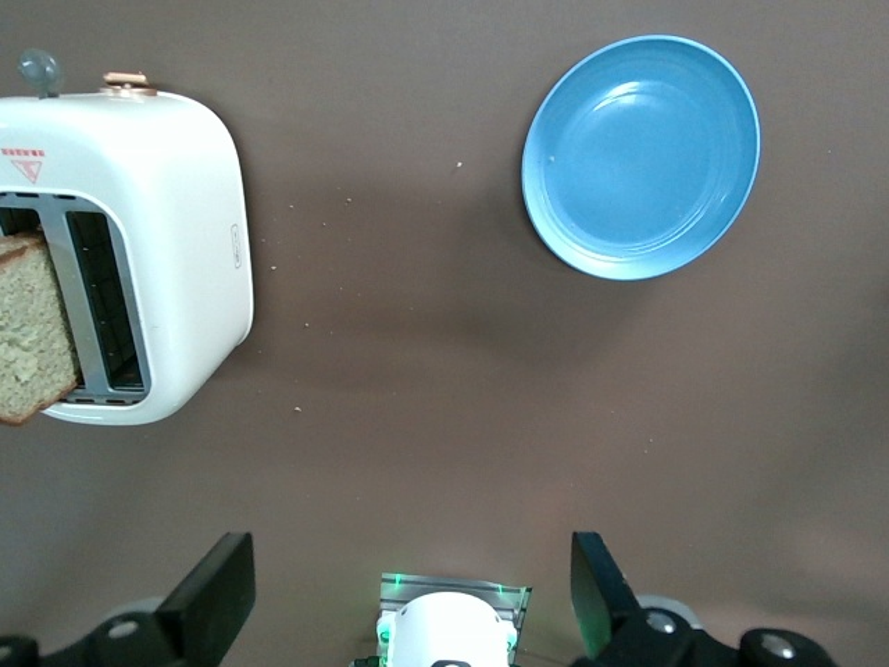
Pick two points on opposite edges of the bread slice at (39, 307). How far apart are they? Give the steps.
True span ≈ 11.4 cm
Endpoints: (39, 234), (39, 409)
Span in pixels = 409 - 234 = 175 px
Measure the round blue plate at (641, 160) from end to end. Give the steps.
True span ≈ 19.5 cm
Endpoints: (641, 38), (641, 278)
Span in pixels = 278 - 38 = 240 px
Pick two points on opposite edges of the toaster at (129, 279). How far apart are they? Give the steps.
True span ≈ 26.0 cm
Endpoints: (107, 77), (145, 422)
Span in pixels = sqrt((145 - 107)^2 + (422 - 77)^2) = 347 px
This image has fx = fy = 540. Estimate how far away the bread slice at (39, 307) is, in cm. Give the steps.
Distance = focal length * true span / span in pixels = 540 * 11.4 / 175 = 35.2 cm
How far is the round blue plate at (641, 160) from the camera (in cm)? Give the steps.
Distance = focal length * true span / span in pixels = 540 * 19.5 / 240 = 43.9 cm
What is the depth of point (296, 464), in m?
0.614
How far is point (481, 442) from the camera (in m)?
0.600
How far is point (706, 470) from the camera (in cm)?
61.8
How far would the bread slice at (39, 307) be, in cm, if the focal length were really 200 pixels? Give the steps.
Distance = focal length * true span / span in pixels = 200 * 11.4 / 175 = 13.0 cm
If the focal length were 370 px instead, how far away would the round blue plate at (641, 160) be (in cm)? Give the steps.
Distance = focal length * true span / span in pixels = 370 * 19.5 / 240 = 30.1 cm
